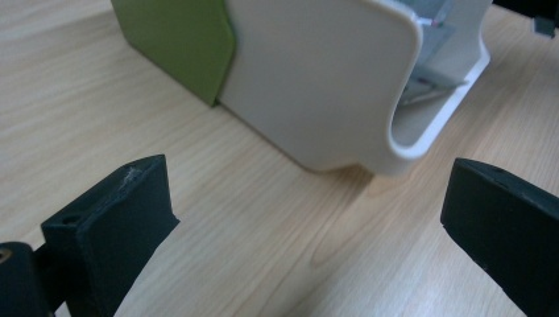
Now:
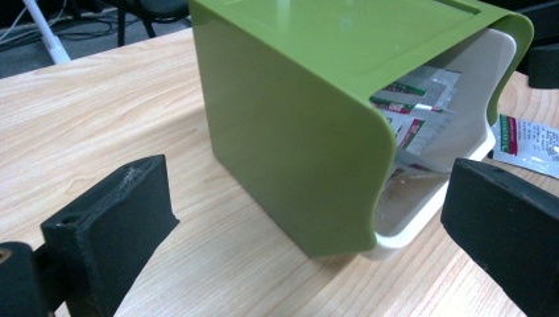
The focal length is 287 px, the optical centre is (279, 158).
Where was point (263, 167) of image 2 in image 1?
[154, 19]
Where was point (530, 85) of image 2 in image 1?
moved
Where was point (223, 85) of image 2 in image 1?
out of view
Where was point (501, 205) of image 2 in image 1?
on the gripper
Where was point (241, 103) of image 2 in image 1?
out of view
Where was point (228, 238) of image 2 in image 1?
[136, 99]
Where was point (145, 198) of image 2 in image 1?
on the gripper
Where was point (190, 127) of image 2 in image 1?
[104, 23]
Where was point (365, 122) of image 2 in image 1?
moved
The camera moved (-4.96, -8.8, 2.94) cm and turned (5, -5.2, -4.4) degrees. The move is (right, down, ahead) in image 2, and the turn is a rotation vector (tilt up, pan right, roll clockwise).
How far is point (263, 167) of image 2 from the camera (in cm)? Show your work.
Same point in image 1: (154, 19)
Lens distortion: small
Without the rotation = (154, 19) rotated by (-5, 5.2, 4.4) degrees = (197, 45)
Shift in y = 45 - 167 = -122 px
Pixels from centre = 45 - 158 = -113 px
Depth = (focal length * move down - pixels from centre * move ahead) / shift = (287 * (-8.8) - (-113) * 2.94) / (-122) = (-2525.6 - (-332.22)) / (-122) = -2193.38 / (-122) = 18.0 cm
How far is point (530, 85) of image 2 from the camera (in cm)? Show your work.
Same point in image 1: it moved, so can't triangulate
Depth by eye ≈ 16.0 cm
